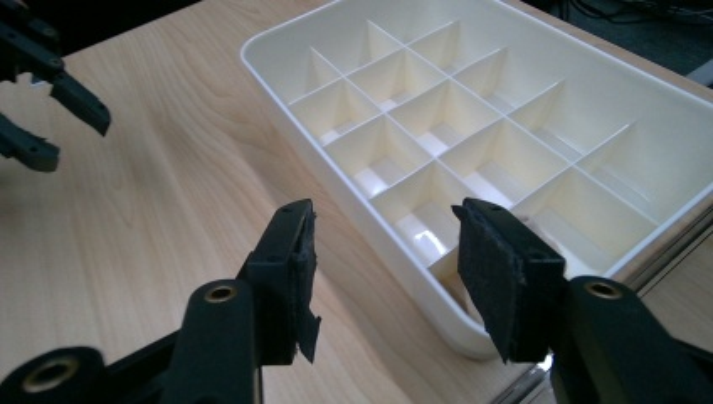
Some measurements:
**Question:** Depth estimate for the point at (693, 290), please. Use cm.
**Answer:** Roughly 22.3 cm

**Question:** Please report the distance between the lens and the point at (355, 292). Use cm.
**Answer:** Roughly 24.9 cm

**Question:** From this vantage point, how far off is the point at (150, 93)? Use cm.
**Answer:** Roughly 40.2 cm

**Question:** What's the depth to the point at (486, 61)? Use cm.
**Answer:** Roughly 30.2 cm

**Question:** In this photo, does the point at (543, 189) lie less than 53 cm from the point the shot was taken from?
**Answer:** Yes

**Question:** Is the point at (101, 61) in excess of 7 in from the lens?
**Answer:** Yes

